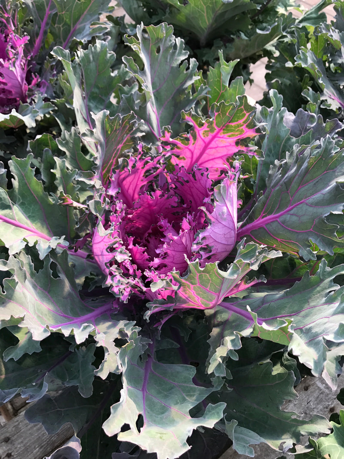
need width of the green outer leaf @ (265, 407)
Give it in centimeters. Around 9.5 centimeters.
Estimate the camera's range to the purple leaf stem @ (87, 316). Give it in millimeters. Around 582 millimeters.
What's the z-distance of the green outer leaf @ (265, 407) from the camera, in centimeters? Around 56.8 centimeters.
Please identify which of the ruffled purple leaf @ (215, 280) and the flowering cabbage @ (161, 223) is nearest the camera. The ruffled purple leaf.
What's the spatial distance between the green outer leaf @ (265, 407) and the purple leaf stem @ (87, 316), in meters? Around 0.172 meters.
